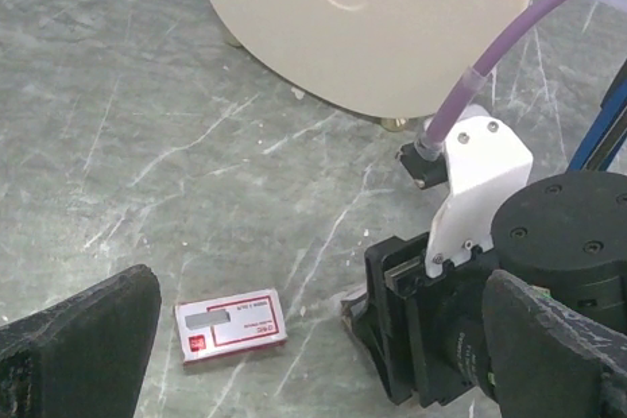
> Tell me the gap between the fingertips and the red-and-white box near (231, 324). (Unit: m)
About 0.247 m.
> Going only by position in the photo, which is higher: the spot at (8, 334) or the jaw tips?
The jaw tips.
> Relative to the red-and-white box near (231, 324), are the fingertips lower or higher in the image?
Higher.
